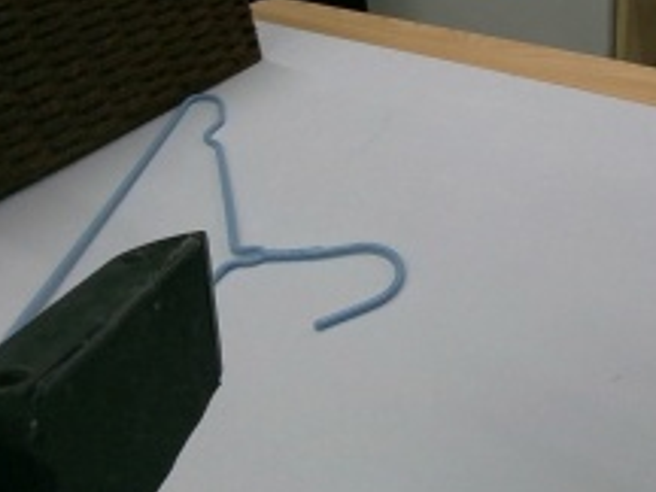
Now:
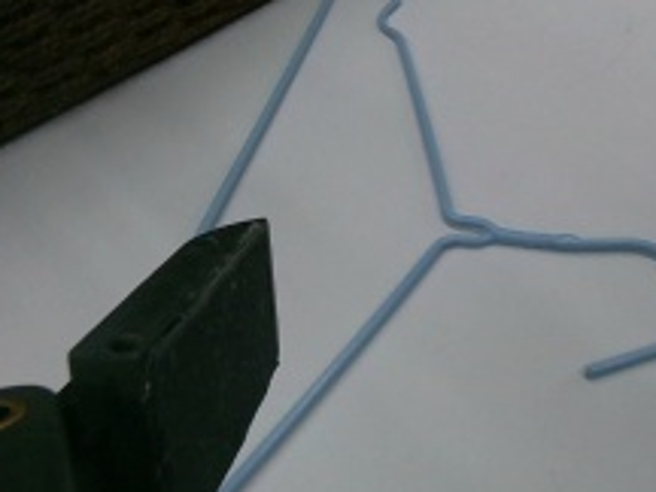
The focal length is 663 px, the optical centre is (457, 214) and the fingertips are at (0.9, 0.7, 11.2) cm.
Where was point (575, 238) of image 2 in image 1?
[320, 248]
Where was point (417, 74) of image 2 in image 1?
[228, 167]
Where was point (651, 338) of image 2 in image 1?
[365, 297]
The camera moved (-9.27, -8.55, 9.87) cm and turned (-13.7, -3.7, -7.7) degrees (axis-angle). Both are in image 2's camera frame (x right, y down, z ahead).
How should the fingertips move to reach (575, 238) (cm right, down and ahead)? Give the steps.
In image 1: (320, 248)
Lens distortion: small
Corrected for the turn = (320, 248) rotated by (13.7, 3.7, 7.7) degrees = (369, 73)
Disparity in x = 369 - 575 = -206 px
Pixels from centre = 369 - 457 = -88 px
Depth = (focal length × move right - pixels from centre × move ahead) / disparity = (663 × (-9.27) - (-88) × 9.87) / (-206) = (-6146.01 - (-868.56)) / (-206) = -5277.45 / (-206) = 25.6 cm
Right of the camera = (x - centre x) × depth / focal length = (575 - 457) × 25.6 / 663 = 4.6 cm
Down from the camera = (y - centre y) × depth / focal length = (238 - 214) × 25.6 / 663 = 0.9 cm
Offset = (right, down, depth) - fingertips = (4.6, 0.9, 25.6) - (0.9, 0.7, 11.2) = (3.7, 0.2, 14.4) cm
Between the fingers? no
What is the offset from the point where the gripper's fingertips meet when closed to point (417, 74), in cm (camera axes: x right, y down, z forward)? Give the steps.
In image 1: (228, 167)
Lens distortion: small
Corrected for the turn = (228, 167) rotated by (13.7, 3.7, 7.7) degrees = (284, -24)
Disparity in x = 284 - 417 = -133 px
Pixels from centre = 284 - 457 = -173 px
Depth = (focal length × move right - pixels from centre × move ahead) / disparity = (663 × (-9.27) - (-173) × 9.87) / (-133) = (-6146.01 - (-1707.51)) / (-133) = -4438.5 / (-133) = 33.4 cm
Right of the camera = (x - centre x) × depth / focal length = (417 - 457) × 33.4 / 663 = -2.0 cm
Down from the camera = (y - centre y) × depth / focal length = (74 - 214) × 33.4 / 663 = -7.1 cm
Offset = (right, down, depth) - fingertips = (-2.0, -7.1, 33.4) - (0.9, 0.7, 11.2) = (-2.9, -7.8, 22.2) cm
Between the fingers? no
